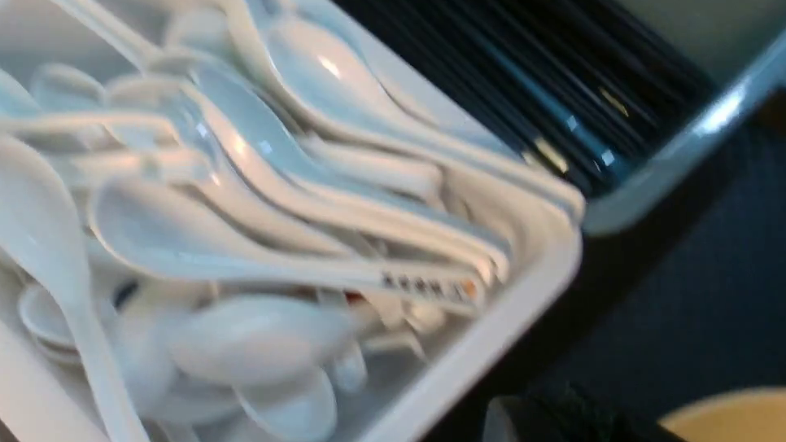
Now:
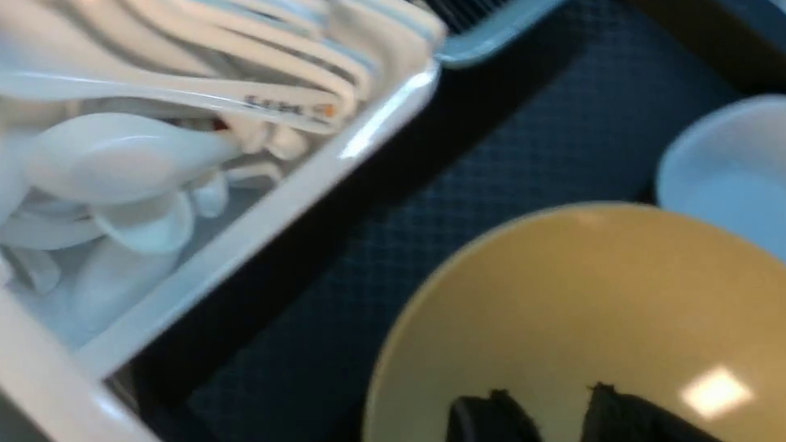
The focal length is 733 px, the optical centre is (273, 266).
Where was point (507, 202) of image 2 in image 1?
[651, 359]
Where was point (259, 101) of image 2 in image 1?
[395, 280]
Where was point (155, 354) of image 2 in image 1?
out of view
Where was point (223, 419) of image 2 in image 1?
out of view
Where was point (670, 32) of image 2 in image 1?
out of view
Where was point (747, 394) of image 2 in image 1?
out of view
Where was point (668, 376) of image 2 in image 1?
out of view
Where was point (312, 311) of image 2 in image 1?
out of view
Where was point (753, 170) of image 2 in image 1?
out of view
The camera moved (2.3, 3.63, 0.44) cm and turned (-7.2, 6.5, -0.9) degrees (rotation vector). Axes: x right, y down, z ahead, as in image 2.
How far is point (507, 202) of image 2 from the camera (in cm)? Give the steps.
Same point in image 1: (651, 359)
Lens distortion: small
With the camera's turn undone = (651, 359) rotated by (7.2, -6.5, 0.9) degrees = (548, 269)
Disparity in y = 269 - 202 = 67 px
Pixels from centre = 269 - 266 = 3 px
Depth = (focal length × move down - pixels from centre × move ahead) / disparity = (733 × 3.63 - 3 × 0.44) / 67 = (2660.79 - 1.32) / 67 = 2659.47 / 67 = 39.7 cm
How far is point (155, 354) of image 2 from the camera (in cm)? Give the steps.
Same point in image 1: out of view, so can't triangulate
Estimated depth ≈ 35.2 cm
